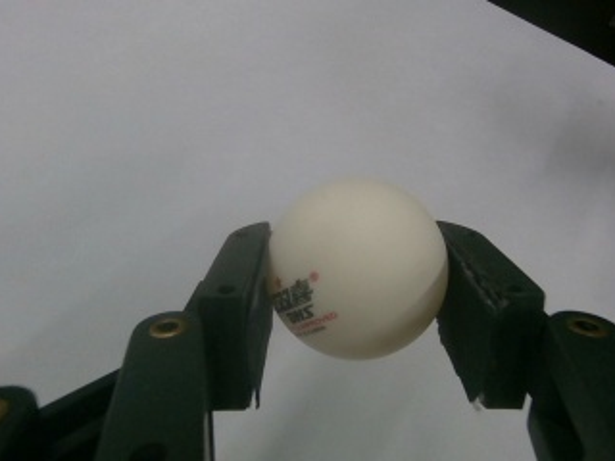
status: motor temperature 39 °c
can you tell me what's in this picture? a black two-fingered gripper is holding a white ping-pong ball with some printing on it, over a plain pale surface.
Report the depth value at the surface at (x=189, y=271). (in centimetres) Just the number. 18.7
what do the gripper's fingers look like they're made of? black plastic, probably
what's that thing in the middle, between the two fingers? it's a white ping-pong ball.
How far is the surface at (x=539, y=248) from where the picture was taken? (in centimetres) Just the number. 24.3
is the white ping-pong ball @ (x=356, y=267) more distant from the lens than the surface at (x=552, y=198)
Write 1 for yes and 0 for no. 0
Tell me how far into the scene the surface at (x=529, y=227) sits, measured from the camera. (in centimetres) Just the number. 25.2
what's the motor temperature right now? the motor temperature is 39 °c.
